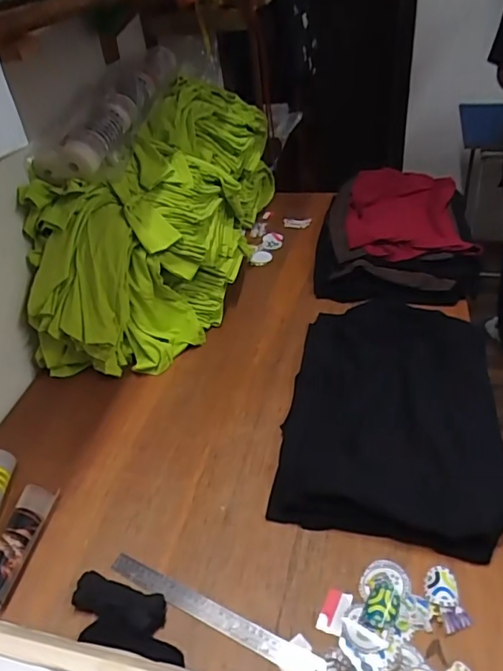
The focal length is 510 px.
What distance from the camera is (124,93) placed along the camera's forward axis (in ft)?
3.863

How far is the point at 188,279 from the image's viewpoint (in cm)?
109.3

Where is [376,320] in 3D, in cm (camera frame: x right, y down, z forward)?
(24.5, -3.0, 100.8)

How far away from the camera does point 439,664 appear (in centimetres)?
62.1

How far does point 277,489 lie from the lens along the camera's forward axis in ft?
2.530

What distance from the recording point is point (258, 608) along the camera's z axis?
0.688 m

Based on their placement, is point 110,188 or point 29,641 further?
point 110,188

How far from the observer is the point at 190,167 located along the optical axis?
1095 mm

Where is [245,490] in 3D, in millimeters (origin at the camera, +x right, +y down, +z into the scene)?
(-10, 253, 837)

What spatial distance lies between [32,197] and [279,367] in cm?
59.6

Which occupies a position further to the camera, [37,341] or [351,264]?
[351,264]

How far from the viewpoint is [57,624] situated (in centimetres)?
69.7

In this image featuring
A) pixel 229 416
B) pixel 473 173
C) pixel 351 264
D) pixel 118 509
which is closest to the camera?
pixel 118 509

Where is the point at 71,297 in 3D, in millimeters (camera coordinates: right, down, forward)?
(-351, -74, 998)

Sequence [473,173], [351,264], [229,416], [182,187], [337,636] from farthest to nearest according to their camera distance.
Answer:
[473,173]
[351,264]
[182,187]
[229,416]
[337,636]

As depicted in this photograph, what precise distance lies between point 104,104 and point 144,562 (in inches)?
36.58

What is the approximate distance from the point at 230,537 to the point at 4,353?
606 mm

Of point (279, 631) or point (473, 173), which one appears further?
point (473, 173)

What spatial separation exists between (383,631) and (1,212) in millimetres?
969

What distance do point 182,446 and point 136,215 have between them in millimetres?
446

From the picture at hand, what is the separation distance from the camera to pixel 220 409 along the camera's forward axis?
3.152 ft

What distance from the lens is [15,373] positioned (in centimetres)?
105.2

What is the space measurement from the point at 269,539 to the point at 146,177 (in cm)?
73.5
